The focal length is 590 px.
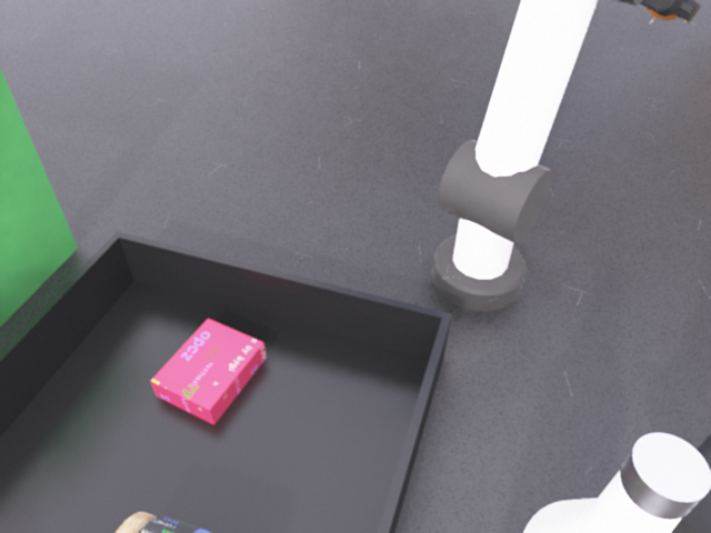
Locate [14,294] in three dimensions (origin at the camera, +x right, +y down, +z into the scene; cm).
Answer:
(-40.1, 3.3, 69.3)

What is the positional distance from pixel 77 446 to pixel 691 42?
54.39 inches

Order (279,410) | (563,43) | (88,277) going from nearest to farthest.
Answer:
(563,43)
(279,410)
(88,277)

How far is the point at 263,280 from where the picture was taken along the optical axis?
2.133ft

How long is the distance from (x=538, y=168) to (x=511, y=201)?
0.05m

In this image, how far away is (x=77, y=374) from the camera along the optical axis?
631 mm

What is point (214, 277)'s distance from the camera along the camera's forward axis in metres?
0.68

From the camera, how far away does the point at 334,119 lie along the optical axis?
102.6cm

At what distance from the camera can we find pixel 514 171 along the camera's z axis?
23.66 inches

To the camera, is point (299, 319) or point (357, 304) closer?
point (357, 304)

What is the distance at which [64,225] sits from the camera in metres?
0.75

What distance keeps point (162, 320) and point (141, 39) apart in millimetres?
829

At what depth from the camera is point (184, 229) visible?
810 mm

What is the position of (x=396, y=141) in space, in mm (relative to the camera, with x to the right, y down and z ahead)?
(67, -207, 975)

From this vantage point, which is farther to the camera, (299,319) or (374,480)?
(299,319)

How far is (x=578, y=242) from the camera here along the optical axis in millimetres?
796

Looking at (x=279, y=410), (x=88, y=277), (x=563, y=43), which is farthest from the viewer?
(x=88, y=277)

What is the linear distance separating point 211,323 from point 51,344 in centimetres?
16.4

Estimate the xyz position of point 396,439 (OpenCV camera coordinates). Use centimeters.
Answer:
(4.0, 17.0, 57.9)

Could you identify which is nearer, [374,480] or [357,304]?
[374,480]

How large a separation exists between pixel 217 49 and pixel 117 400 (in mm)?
858

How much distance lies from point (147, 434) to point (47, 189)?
332 mm

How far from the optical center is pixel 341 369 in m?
0.64
